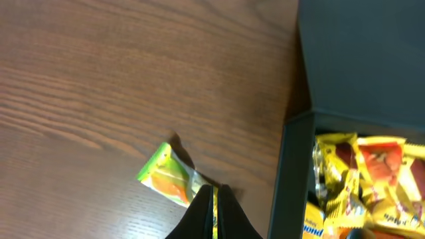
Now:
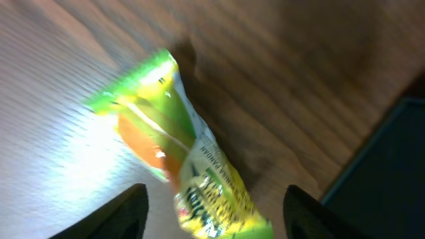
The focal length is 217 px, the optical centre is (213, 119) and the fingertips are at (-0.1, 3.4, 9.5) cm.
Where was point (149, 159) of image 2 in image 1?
[170, 192]
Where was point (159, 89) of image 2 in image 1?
[165, 158]
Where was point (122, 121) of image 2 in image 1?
[153, 179]
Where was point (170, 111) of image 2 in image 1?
[171, 165]
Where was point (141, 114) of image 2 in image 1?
[161, 172]
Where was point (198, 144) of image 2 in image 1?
[191, 179]
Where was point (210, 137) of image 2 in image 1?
[196, 174]
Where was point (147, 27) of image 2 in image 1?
[154, 136]
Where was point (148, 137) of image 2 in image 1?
[167, 181]
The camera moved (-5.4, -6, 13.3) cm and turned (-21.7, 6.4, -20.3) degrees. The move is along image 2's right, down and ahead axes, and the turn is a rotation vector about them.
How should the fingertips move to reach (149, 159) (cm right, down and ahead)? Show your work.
Match in image 1: (170, 192)
Lens distortion: small
Without the rotation = (170, 192) rotated by (21.7, -6.4, 20.3) degrees = (138, 86)
Shift in y = 86 - 159 = -73 px
Pixels from centre = 86 - 119 = -33 px
Depth = (focal length * move down - pixels from centre * move ahead) / shift = (217 * (-6) - (-33) * 13.3) / (-73) = (-1302 - (-438.9)) / (-73) = -863.1 / (-73) = 11.8 cm
Right of the camera = (x - centre x) * depth / focal length = (149 - 213) * 11.8 / 217 = -3.5 cm
Down from the camera = (y - centre y) * depth / focal length = (159 - 119) * 11.8 / 217 = 2.2 cm
Offset = (right, down, depth) - fingertips = (-3.5, 2.2, 11.8) - (-0.1, 3.4, 9.5) = (-3.4, -1.2, 2.3) cm
Between the fingers? no
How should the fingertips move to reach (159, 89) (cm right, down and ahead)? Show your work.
Match in image 1: (165, 158)
Lens distortion: small
Without the rotation = (165, 158) rotated by (21.7, -6.4, 20.3) degrees = (142, 52)
Shift in y = 52 - 89 = -37 px
Pixels from centre = 52 - 119 = -67 px
Depth = (focal length * move down - pixels from centre * move ahead) / shift = (217 * (-6) - (-67) * 13.3) / (-37) = (-1302 - (-891.1)) / (-37) = -410.9 / (-37) = 11.1 cm
Right of the camera = (x - centre x) * depth / focal length = (159 - 213) * 11.1 / 217 = -2.8 cm
Down from the camera = (y - centre y) * depth / focal length = (89 - 119) * 11.1 / 217 = -1.5 cm
Offset = (right, down, depth) - fingertips = (-2.8, -1.5, 11.1) - (-0.1, 3.4, 9.5) = (-2.7, -4.9, 1.6) cm
Between the fingers? no
